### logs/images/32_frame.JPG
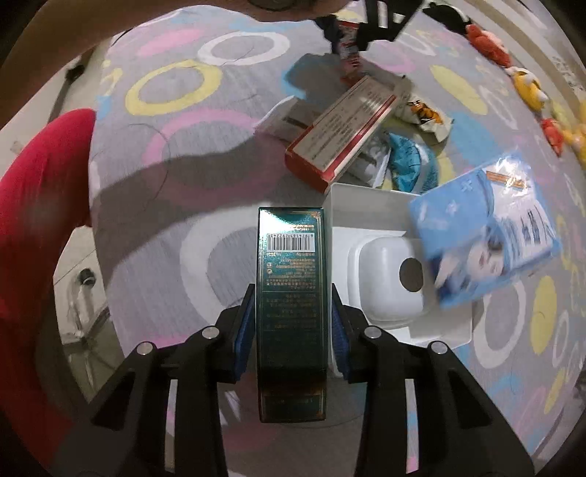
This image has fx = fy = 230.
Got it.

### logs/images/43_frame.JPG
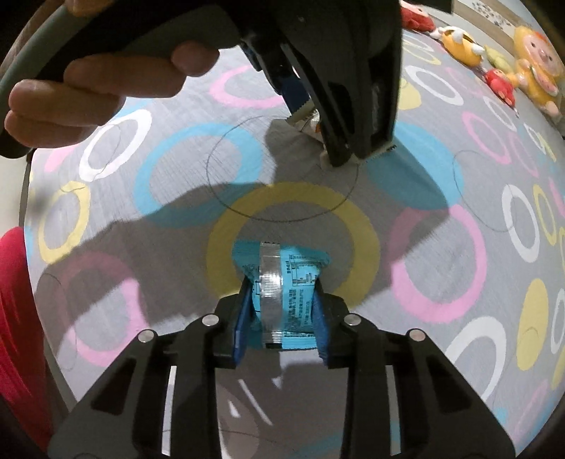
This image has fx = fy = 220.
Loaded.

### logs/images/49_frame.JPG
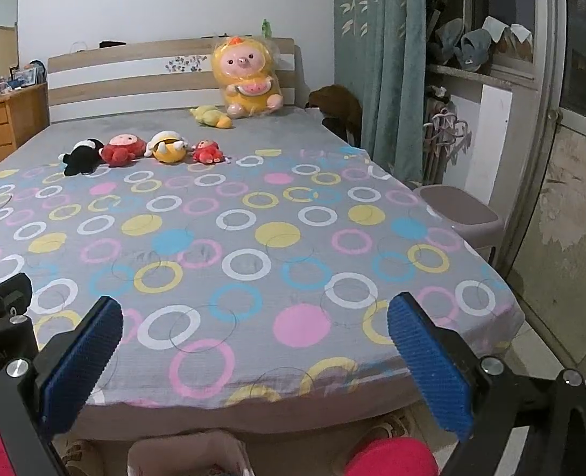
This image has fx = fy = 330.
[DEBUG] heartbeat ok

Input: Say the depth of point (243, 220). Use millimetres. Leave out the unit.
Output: 849
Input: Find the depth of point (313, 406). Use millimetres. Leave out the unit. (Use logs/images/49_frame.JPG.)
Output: 499
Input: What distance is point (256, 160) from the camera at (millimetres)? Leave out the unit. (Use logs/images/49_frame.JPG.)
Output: 1242
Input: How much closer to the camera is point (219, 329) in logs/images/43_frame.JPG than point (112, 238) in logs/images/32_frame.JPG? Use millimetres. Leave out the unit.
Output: 61
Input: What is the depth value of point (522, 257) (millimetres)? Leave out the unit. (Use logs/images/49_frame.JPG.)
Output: 1199
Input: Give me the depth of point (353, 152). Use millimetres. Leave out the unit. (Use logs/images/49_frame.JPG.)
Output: 1336
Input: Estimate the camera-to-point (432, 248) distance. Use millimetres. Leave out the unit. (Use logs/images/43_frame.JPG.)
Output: 128
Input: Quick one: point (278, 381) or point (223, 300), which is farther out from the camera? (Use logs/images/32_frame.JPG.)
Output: point (223, 300)
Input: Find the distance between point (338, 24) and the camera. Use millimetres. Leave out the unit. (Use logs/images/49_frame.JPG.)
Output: 1889
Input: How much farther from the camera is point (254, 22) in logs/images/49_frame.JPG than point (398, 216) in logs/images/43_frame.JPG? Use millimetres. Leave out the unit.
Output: 1734
